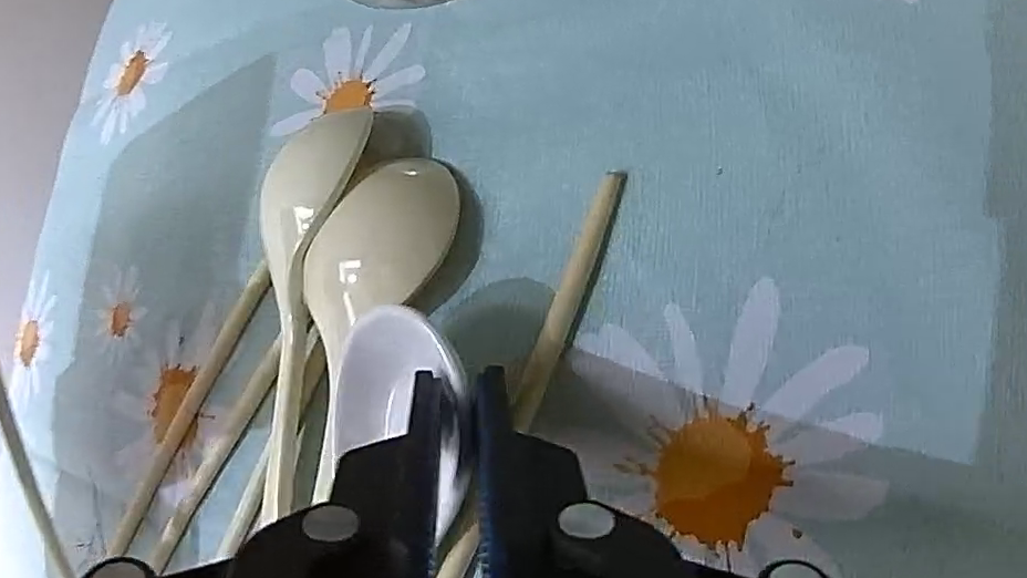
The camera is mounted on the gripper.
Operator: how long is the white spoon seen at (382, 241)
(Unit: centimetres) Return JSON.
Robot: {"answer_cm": 4.5}
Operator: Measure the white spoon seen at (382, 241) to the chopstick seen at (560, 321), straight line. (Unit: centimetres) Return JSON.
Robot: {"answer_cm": 4.1}
